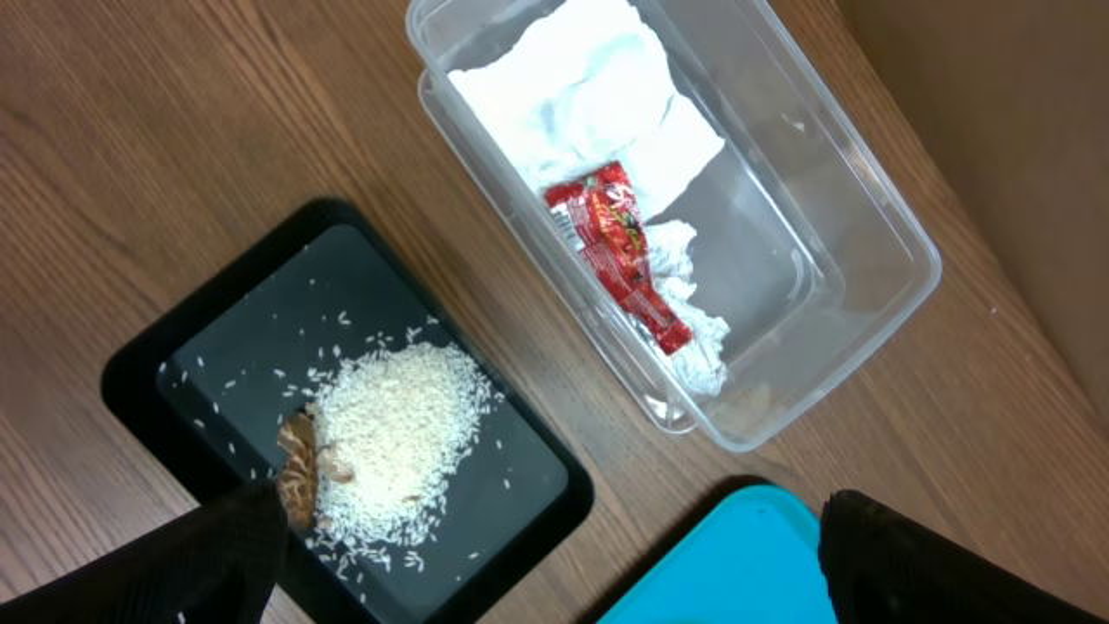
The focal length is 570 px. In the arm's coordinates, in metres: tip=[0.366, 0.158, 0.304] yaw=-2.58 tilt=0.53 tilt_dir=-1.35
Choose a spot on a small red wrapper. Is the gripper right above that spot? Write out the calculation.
Small red wrapper: at (591, 201)
Where the gripper would land: (474, 377)
Gap right in the picture ≈ 0.075 m
Gap up in the picture ≈ 0.119 m
Picture right, in the arm's axes = (cos(yaw), sin(yaw)) = (cos(-2.58), sin(-2.58)) = (-0.846, -0.533)
Picture up, in the arm's axes = (-sin(yaw), cos(yaw)) = (0.533, -0.846)
Move = gap right * picture right + gap up * picture up = 0.075 * (-0.846, -0.533) + 0.119 * (0.533, -0.846) = (0.000, -0.141) m
New position = tip + move = (0.366, 0.158) + (0.000, -0.141) = (0.366, 0.017) m
Length of the move = sqrt(0.000^2 + (-0.141)^2) = 0.141 m
Lined up (within 0.02 m)? 0.141 >= 0.02, so no
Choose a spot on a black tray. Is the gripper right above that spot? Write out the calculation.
Black tray: at (321, 269)
Where the gripper would land: (474, 377)
Gap right in the picture ≈ -0.104 m
Gap up in the picture ≈ 0.073 m
Picture right, in the arm's axes = (cos(yaw), sin(yaw)) = (cos(-2.58), sin(-2.58)) = (-0.846, -0.533)
Picture up, in the arm's axes = (-sin(yaw), cos(yaw)) = (0.533, -0.846)
Move = gap right * picture right + gap up * picture up = -0.104 * (-0.846, -0.533) + 0.073 * (0.533, -0.846) = (0.127, -0.006) m
New position = tip + move = (0.366, 0.158) + (0.127, -0.006) = (0.493, 0.152) m
Length of the move = sqrt(0.127^2 + (-0.006)^2) = 0.127 m
Lined up (within 0.02 m)? 0.127 >= 0.02, so no
